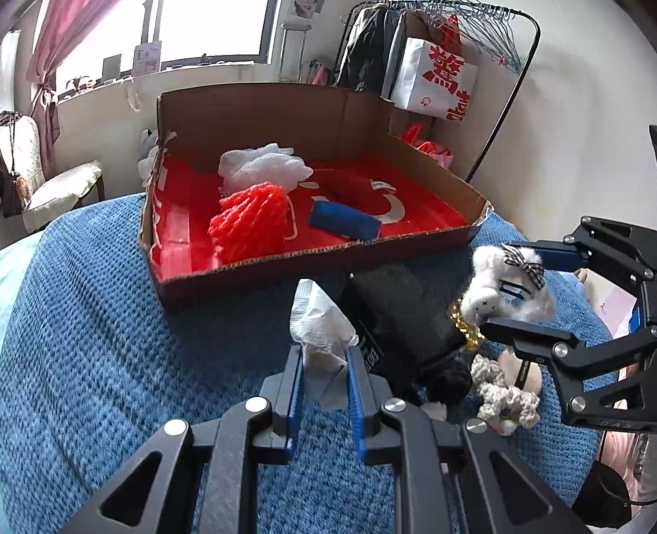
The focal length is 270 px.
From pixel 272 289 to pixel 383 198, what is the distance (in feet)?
0.802

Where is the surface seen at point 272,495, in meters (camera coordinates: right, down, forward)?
(-0.030, 0.121, 0.103)

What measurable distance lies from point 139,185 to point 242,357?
74.62 inches

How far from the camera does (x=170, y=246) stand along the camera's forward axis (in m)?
0.198

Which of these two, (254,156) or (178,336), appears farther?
(254,156)

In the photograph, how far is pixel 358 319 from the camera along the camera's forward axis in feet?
0.484

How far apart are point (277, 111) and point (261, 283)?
288 millimetres

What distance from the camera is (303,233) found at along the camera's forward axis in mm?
274

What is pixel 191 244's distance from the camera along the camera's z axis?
216 mm

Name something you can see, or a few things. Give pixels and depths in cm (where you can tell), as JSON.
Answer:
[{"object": "blue roll", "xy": [343, 220], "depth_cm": 28.1}, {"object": "blue blanket", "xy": [81, 355]}, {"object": "white puff", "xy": [262, 165], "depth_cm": 25.1}, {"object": "red mesh puff", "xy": [248, 222]}, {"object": "crumpled white tissue", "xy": [319, 328], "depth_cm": 11.0}, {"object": "cardboard box", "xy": [279, 117], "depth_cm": 35.7}]

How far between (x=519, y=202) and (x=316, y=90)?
3.098 ft

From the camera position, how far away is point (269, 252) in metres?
0.226

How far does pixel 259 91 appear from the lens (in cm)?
31.5

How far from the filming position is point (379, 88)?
91.9 cm

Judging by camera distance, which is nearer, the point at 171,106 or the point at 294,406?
the point at 294,406

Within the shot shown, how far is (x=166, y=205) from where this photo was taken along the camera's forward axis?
23.4cm

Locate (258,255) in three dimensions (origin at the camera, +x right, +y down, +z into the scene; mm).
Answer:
(-57, -10, 217)

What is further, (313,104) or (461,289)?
(313,104)
